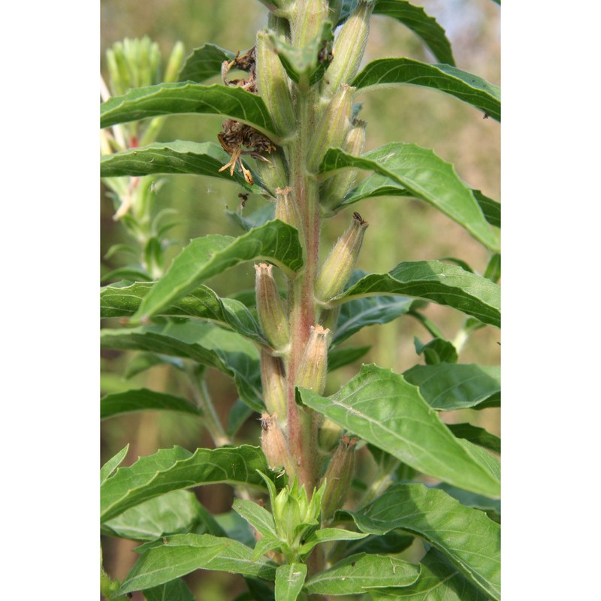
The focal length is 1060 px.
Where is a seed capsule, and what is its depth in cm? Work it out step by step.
Location: (347, 176)
Opposite edges: (325, 214), (363, 121)
Size in pixels = √((363 − 325)² + (214 − 121)²) = 100 px
Real size ≈ 3.0 cm
Depth = focal length × real size / size in pixels = 1060 × 3.0 / 100 = 31.8 cm
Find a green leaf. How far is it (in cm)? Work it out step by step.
Location: (403, 427)
Opposite edges: (300, 388), (498, 487)
Size in pixels = √((498 − 300)² + (487 − 388)²) = 221 px
Real size ≈ 5.6 cm
Depth = focal length × real size / size in pixels = 1060 × 5.6 / 221 = 26.9 cm
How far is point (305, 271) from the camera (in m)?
0.315
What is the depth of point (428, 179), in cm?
26.6
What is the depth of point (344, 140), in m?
0.307
